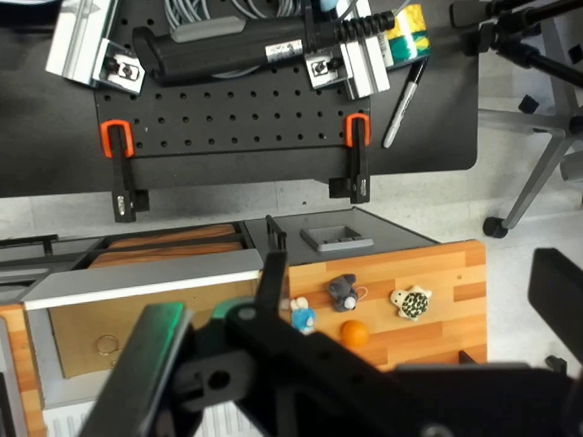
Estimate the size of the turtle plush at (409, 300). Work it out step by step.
Actual size: about 5.8 cm
Edges: (404, 317), (414, 286)
Apparent size = sqrt((414 - 404)^2 + (317 - 286)^2) = 33 px
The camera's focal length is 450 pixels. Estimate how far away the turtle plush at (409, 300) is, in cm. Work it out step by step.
Depth = focal length * actual size / apparent size = 450 * 5.8 / 33 = 79.1 cm
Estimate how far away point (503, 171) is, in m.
1.527
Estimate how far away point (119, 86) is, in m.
0.495
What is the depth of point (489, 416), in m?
0.082
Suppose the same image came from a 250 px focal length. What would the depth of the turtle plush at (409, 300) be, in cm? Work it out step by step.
Depth = focal length * actual size / apparent size = 250 * 5.8 / 33 = 43.9 cm
